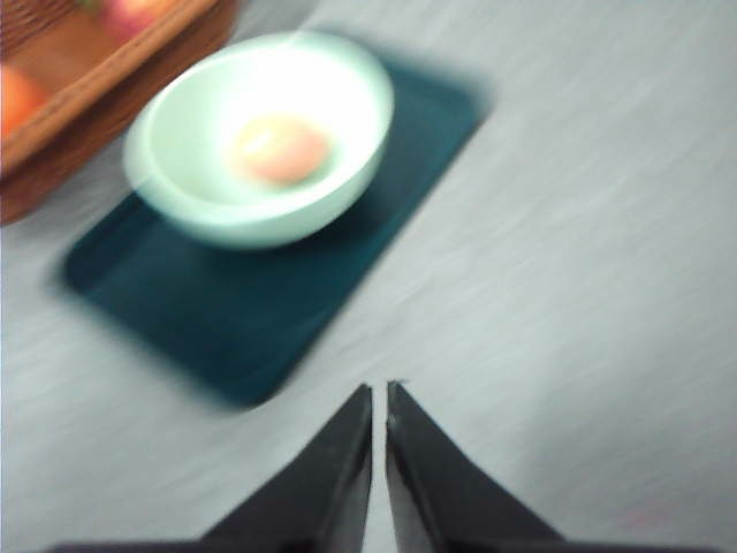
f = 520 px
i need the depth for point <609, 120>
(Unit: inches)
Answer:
14
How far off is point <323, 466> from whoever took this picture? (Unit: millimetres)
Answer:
85
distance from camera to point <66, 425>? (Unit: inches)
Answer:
10
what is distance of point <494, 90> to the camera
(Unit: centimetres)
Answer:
39
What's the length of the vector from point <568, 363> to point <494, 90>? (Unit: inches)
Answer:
9
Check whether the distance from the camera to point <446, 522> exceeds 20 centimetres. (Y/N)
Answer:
N
